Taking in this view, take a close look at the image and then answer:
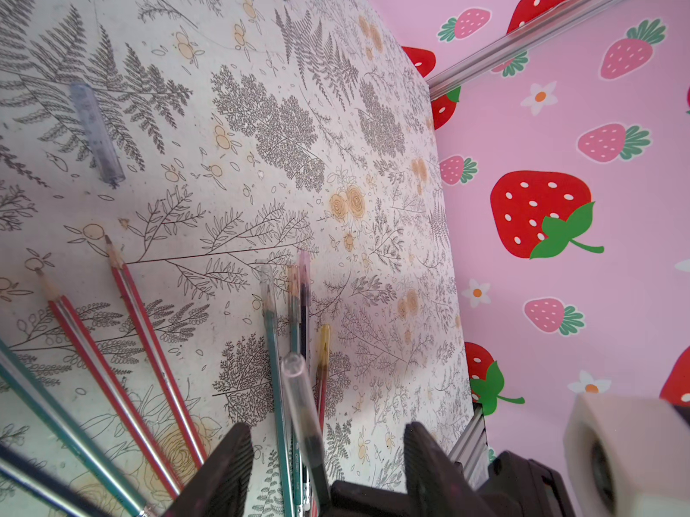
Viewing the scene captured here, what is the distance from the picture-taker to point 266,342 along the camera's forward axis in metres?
0.212

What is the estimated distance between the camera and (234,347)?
0.190m

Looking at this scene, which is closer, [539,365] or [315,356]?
[315,356]

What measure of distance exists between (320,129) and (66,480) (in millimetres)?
309

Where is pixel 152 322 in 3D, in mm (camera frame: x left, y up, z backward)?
(107, -33, -153)

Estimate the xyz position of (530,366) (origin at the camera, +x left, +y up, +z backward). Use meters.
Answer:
(-0.375, -0.208, -0.602)

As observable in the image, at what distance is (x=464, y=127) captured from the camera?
69.6cm

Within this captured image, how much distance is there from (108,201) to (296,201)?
0.143m

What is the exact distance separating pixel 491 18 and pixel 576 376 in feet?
2.158

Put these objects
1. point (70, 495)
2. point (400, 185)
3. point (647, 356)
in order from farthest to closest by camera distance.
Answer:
point (647, 356)
point (400, 185)
point (70, 495)

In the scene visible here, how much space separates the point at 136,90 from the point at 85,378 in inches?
5.94

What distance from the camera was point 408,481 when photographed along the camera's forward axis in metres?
0.090

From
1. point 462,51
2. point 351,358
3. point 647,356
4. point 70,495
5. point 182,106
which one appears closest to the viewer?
point 70,495

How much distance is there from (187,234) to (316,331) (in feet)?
0.433

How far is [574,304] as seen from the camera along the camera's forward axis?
566mm

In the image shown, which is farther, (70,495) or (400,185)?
(400,185)

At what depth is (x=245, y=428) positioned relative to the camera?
0.275 ft

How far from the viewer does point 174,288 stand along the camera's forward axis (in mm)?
165

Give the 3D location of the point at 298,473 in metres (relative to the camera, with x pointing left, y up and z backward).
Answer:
(0.036, -0.152, -0.212)

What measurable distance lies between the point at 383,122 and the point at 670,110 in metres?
0.478

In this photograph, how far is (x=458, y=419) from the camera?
522mm

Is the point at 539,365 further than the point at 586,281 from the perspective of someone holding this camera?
Yes

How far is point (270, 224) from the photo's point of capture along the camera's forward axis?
0.235 metres
